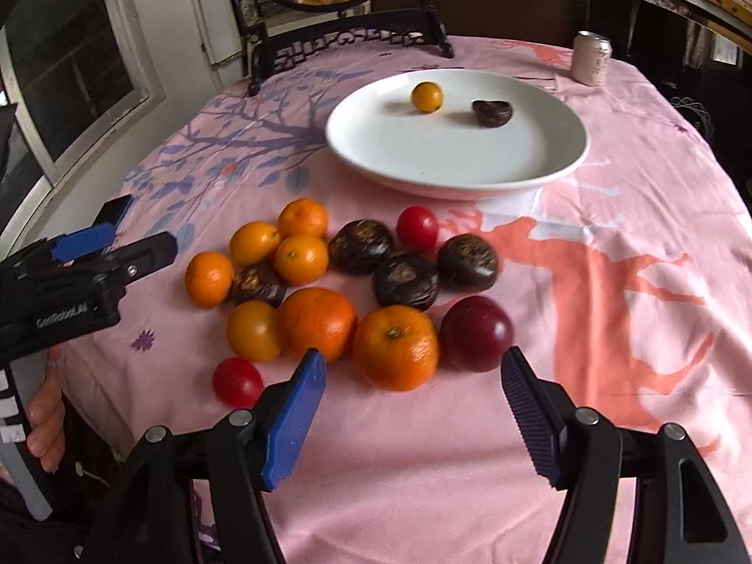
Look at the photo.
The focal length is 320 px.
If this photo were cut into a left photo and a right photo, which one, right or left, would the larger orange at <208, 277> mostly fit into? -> left
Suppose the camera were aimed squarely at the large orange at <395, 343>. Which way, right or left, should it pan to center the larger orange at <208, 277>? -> left
